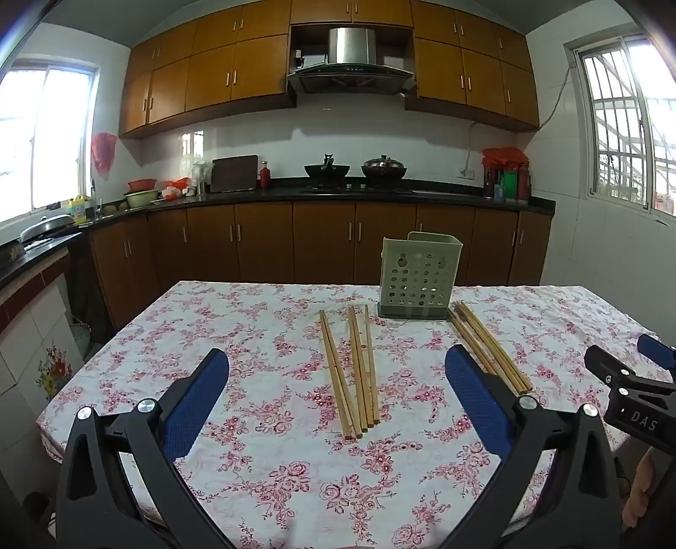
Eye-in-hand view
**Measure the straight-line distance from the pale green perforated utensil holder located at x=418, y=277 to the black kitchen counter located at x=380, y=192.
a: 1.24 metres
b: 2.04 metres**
a: 1.24 metres

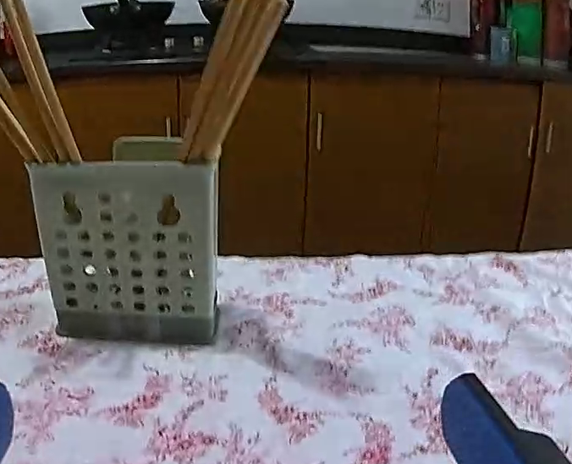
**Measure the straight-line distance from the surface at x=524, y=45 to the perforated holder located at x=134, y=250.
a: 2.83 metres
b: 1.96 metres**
b: 1.96 metres

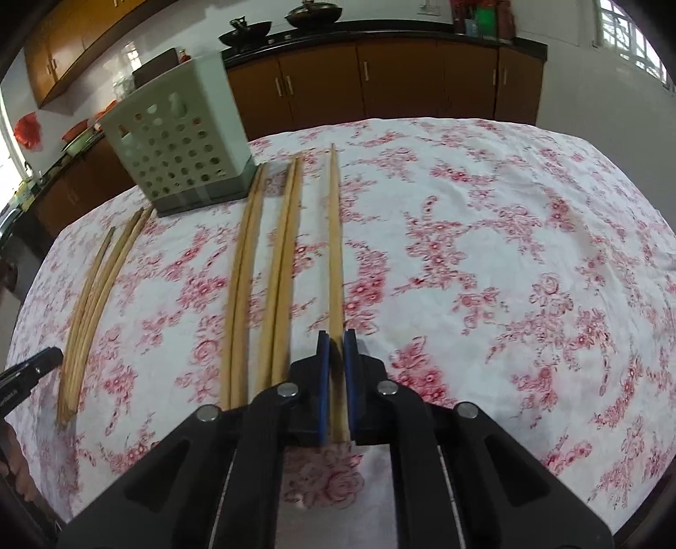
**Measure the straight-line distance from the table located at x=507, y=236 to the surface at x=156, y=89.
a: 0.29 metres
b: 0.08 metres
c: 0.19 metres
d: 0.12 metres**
a: 0.29 metres

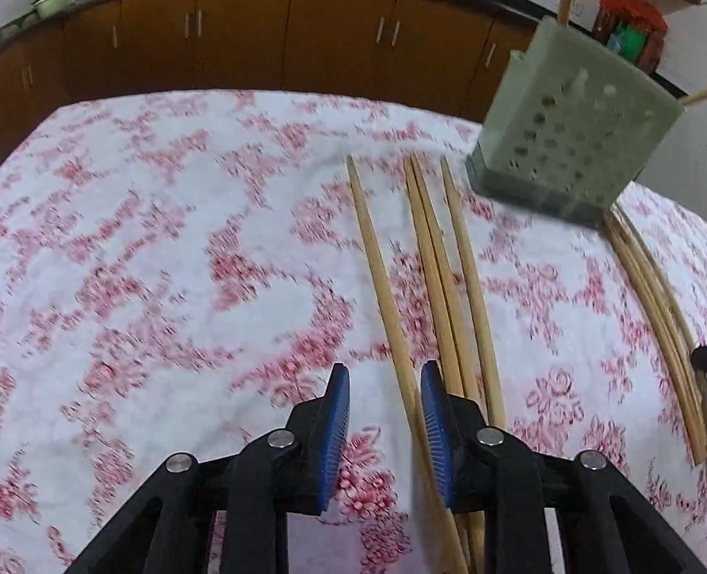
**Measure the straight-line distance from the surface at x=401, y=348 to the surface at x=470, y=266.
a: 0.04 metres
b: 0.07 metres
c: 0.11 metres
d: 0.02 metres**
b: 0.07 metres

